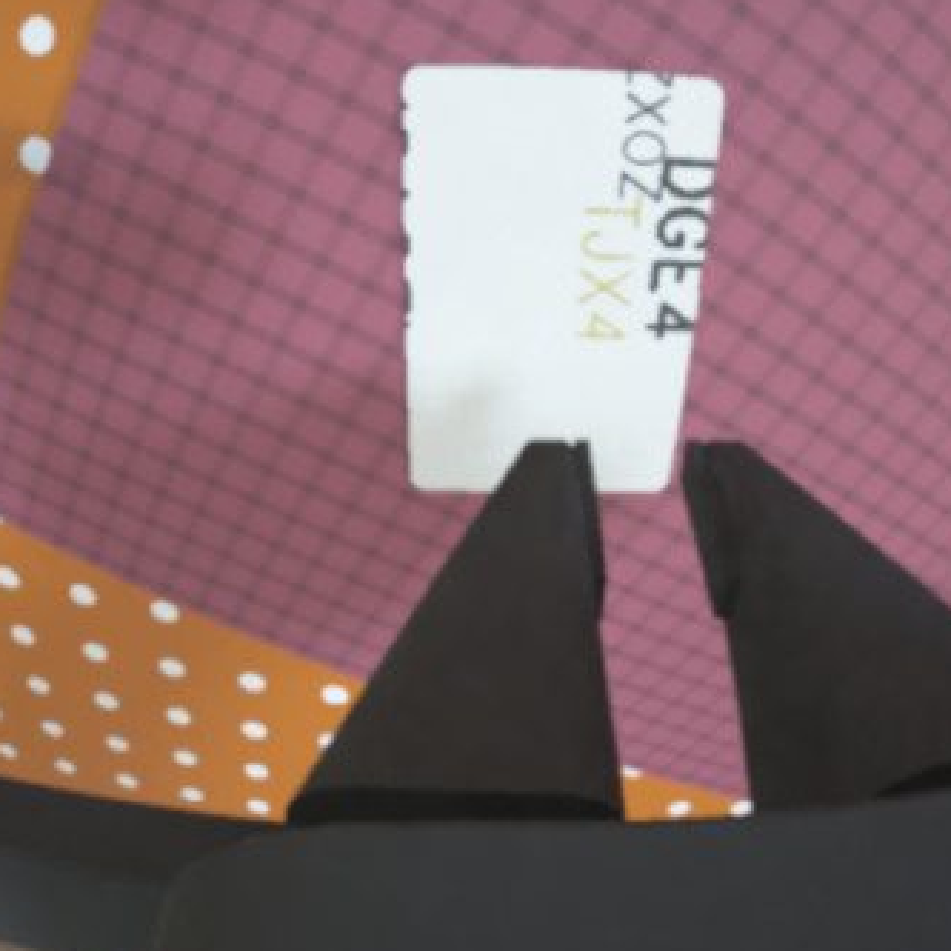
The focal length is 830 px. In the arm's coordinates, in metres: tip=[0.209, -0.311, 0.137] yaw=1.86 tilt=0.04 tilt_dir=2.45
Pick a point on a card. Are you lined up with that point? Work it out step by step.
Card: pixel (552, 264)
Spot straight below the gripper: (580, 264)
Gap right in the picture ≈ -0.005 m
Gap up in the picture ≈ 0.000 m
Picture right, in the arm's axes = (cos(yaw), sin(yaw)) = (cos(1.86), sin(1.86)) = (-0.285, 0.958)
Picture up, in the arm's axes = (-sin(yaw), cos(yaw)) = (-0.958, -0.285)
Move = gap right × picture right + gap up × picture up = -0.005 × (-0.285, 0.958) + 0.000 × (-0.958, -0.285) = (0.001, -0.005) m
Goal = tip + move = (0.209, -0.311) + (0.001, -0.005) = (0.210, -0.316) m
Length of the move = √(0.001² + (-0.005)²) = 0.005 m
Lined up (within 0.02 m)? 0.005 < 0.02, so yes
